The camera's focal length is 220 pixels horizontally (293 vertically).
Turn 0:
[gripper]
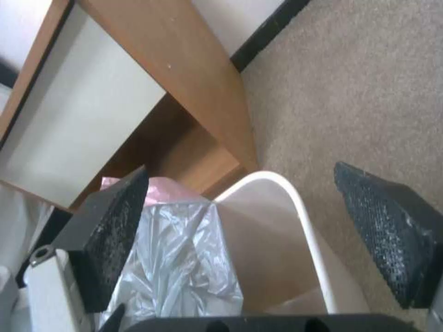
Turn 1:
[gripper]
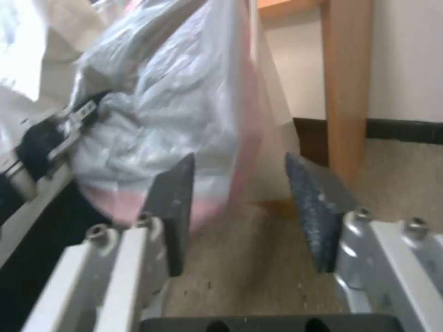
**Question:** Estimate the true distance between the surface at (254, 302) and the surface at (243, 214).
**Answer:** 214 millimetres.

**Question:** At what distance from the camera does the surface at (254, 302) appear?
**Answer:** 571 millimetres.

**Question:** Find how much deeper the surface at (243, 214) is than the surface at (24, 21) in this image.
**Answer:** 397 millimetres.

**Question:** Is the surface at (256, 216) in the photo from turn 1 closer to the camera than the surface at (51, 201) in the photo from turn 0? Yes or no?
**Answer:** No.

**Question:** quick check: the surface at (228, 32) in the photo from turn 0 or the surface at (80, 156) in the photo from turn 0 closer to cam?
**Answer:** The surface at (80, 156) in the photo from turn 0.

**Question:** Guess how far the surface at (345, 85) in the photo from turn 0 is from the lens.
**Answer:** 497 millimetres.

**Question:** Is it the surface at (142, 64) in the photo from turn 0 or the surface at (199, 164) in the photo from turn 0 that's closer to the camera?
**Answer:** The surface at (142, 64) in the photo from turn 0.

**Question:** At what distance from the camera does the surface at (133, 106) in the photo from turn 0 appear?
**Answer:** 393 millimetres.

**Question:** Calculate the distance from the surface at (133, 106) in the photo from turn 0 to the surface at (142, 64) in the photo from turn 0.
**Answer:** 67 millimetres.

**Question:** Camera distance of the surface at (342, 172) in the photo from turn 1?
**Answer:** 485 millimetres.

